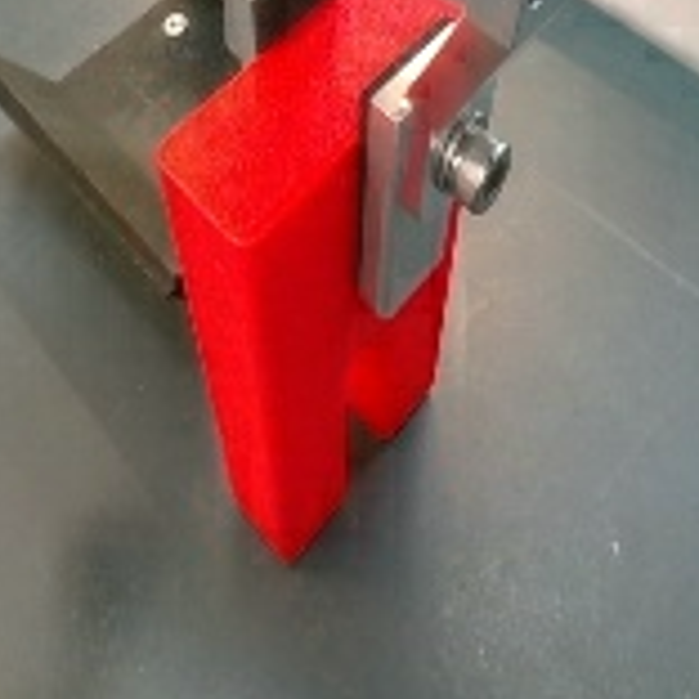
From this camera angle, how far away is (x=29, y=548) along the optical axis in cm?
19.6

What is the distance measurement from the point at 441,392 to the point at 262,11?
0.113 m

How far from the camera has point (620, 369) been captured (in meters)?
0.220

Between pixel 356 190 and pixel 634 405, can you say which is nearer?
pixel 356 190

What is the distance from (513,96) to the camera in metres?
0.274

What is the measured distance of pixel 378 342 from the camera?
0.186 metres

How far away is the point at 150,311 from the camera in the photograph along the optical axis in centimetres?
23.2

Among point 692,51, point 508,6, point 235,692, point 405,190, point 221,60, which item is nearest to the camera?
point 692,51

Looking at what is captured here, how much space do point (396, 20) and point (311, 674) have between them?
12.1 cm

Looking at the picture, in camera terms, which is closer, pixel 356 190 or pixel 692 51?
pixel 692 51

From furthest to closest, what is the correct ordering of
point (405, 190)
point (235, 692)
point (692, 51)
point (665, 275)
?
point (665, 275)
point (235, 692)
point (405, 190)
point (692, 51)

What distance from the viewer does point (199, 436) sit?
21.1cm

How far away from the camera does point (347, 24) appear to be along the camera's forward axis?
0.139 meters

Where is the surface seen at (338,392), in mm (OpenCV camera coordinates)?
(-3, 8, 174)

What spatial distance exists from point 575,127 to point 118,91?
0.175m

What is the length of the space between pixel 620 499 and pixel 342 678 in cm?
8.7

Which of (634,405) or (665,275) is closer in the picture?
(634,405)

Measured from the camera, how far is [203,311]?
0.147m

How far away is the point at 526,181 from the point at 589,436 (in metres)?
0.078

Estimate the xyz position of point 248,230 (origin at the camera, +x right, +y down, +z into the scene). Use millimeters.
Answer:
(-18, -16, 121)

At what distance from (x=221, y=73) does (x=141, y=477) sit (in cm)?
12.9

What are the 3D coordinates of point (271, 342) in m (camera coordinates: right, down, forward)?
(-0.016, -0.001, 0.140)

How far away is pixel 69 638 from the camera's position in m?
0.185
